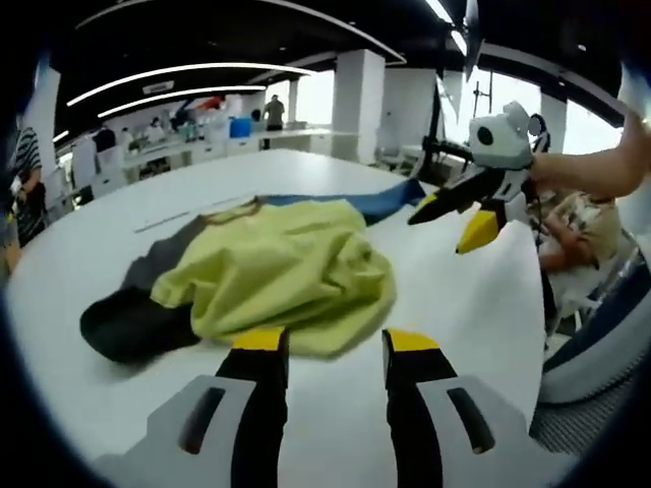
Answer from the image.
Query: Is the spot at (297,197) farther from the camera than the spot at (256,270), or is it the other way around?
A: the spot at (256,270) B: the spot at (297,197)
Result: B
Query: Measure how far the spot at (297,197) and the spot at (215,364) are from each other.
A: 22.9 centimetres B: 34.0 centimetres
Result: B
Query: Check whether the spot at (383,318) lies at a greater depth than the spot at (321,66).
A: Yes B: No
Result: B
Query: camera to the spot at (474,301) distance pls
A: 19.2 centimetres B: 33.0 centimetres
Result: A
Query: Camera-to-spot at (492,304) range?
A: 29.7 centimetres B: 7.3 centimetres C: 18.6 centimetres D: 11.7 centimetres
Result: C
